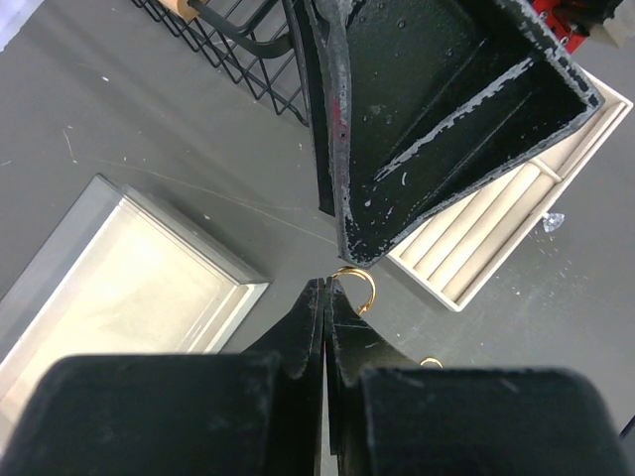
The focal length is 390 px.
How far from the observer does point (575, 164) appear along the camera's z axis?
32.3 cm

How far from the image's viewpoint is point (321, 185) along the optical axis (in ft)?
0.487

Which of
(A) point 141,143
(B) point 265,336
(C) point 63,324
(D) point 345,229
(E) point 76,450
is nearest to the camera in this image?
(E) point 76,450

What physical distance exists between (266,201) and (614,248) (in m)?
0.316

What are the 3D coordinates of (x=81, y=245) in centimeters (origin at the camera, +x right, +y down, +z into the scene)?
(-19.0, 0.5, 30.3)

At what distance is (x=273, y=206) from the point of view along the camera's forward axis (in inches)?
14.60

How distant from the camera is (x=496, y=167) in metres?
0.104

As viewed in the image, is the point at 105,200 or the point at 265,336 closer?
the point at 265,336

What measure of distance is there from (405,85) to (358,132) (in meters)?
0.016

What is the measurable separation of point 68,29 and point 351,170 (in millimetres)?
464

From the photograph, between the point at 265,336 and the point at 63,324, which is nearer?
the point at 265,336

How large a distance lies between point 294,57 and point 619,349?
0.396 metres

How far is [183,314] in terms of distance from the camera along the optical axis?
32.5 cm

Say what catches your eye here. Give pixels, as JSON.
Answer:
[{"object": "small gold ring", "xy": [370, 288]}, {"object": "clear shallow plastic box", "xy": [129, 288]}]

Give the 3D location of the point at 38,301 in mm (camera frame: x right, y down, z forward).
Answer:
(-223, 50, 301)

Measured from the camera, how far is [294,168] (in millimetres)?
372

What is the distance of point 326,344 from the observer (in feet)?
0.293

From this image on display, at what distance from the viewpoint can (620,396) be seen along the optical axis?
32.5cm
